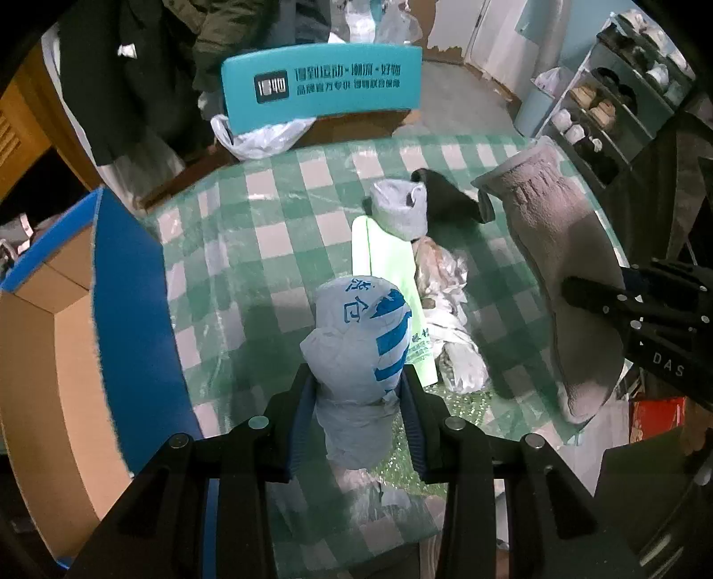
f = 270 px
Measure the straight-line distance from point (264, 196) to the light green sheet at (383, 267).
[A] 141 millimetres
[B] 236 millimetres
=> A
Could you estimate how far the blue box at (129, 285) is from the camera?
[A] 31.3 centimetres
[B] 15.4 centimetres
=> B
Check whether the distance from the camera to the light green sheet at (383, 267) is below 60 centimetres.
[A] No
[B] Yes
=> B
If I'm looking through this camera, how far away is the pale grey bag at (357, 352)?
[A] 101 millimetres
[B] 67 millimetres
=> A
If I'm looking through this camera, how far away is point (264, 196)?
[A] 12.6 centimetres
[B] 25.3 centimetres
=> B
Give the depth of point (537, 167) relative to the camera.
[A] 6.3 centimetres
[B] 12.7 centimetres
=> B
